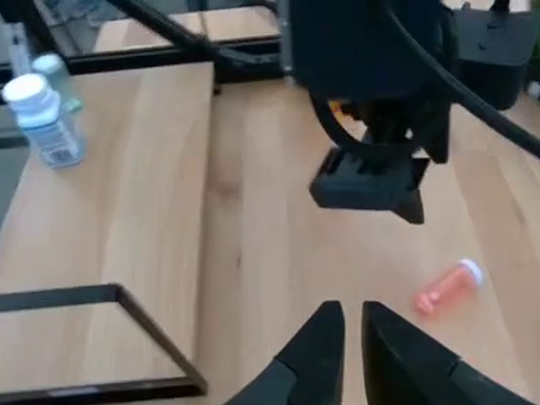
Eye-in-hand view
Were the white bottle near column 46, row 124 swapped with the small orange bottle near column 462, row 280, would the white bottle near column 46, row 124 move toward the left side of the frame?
No

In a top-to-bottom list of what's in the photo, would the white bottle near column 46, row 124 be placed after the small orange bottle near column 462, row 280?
No

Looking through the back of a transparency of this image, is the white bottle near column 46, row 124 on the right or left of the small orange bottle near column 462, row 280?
Right

